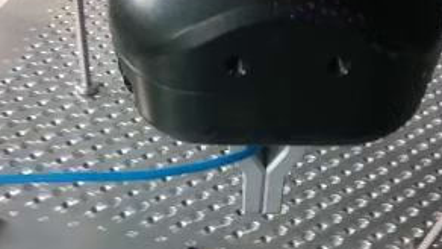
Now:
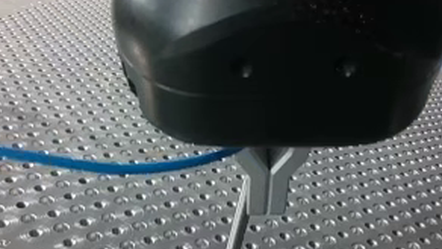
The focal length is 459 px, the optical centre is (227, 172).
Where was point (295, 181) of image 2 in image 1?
[433, 144]
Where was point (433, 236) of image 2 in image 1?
out of view
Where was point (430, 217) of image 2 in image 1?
out of view
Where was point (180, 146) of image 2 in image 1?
hidden
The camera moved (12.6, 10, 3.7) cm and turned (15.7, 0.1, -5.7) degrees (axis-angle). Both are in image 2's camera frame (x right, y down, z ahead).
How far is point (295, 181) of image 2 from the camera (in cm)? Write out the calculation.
Match in image 1: (433, 144)
Lens distortion: small
With the camera's turn undone = (433, 144) rotated by (-15.7, -0.1, 5.7) degrees = (433, 293)
Disparity in x = 433 − 295 = 138 px
Pixels from centre = 433 − 227 = 206 px
Depth = (focal length × move right − pixels from centre × move ahead) ÷ disparity = (459 × 12.6 − 206 × 3.7) ÷ 138 = (5783.4 − 762.2) ÷ 138 = 5021.2 ÷ 138 = 36.4 cm
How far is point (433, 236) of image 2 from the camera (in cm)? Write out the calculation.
Match in image 1: out of view, so can't triangulate
Depth ≈ 34.5 cm
